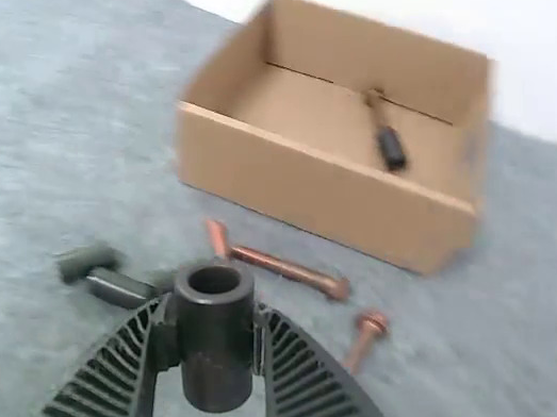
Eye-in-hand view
Width-wise, the brown cardboard box comes in at 19.8cm.
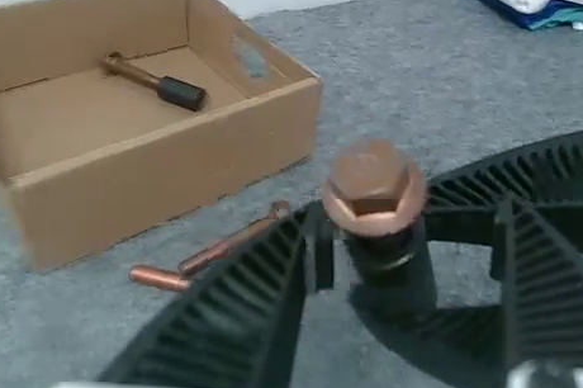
Width-wise, the copper bolt at (x=374, y=194) comes in at 2.0cm.
